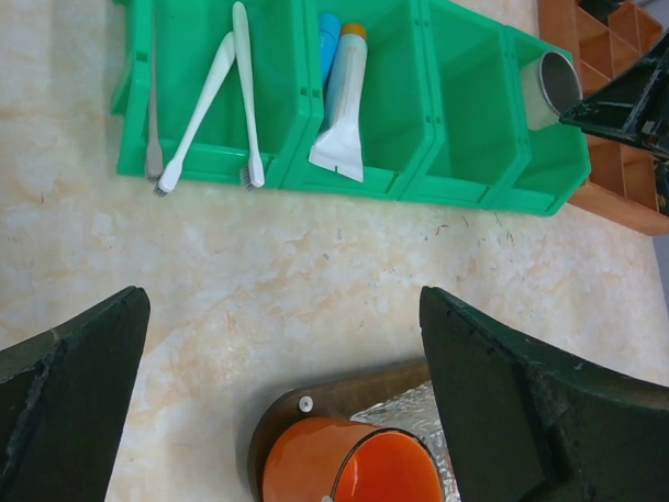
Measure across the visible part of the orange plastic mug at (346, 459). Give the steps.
True size ≈ 10.6 cm
Edges: (267, 459), (432, 459)
Size in the image = 432 - 267 = 165 px
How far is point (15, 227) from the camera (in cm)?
29.8
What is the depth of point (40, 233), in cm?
30.5
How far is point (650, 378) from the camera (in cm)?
65.2
